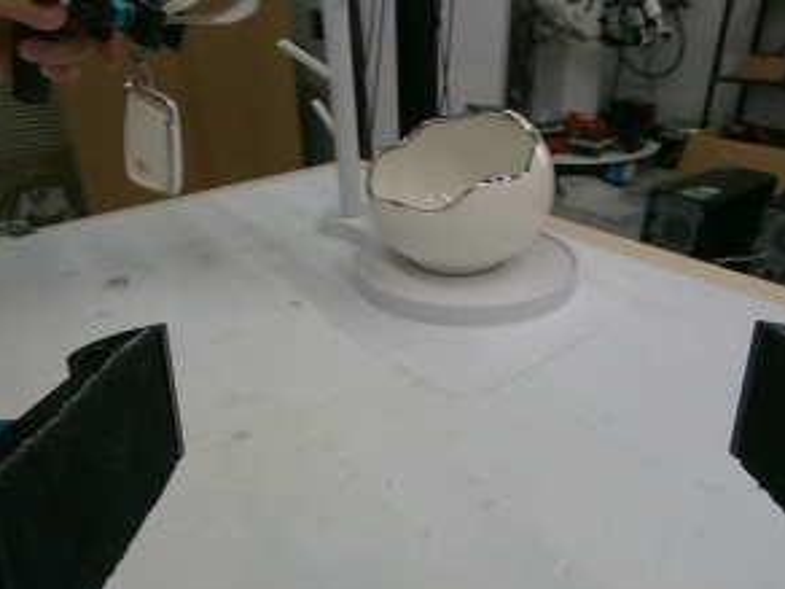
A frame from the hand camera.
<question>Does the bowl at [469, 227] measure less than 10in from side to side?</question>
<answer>Yes.</answer>
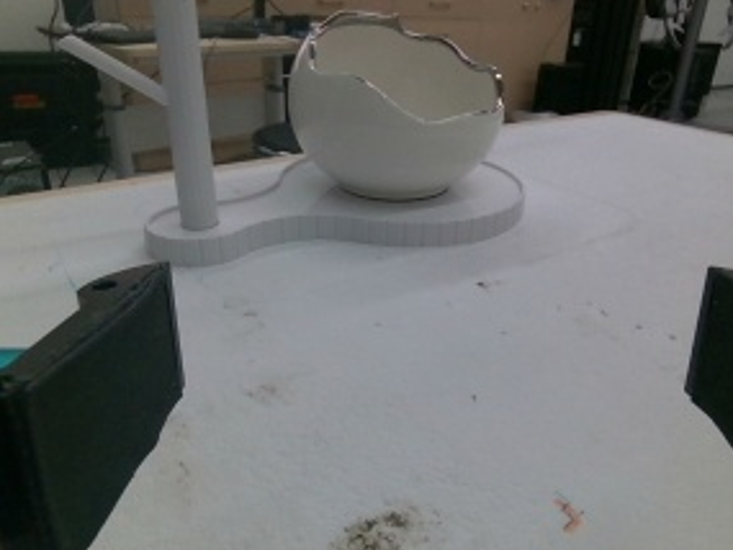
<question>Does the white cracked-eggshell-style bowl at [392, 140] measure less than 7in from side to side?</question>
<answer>Yes.</answer>
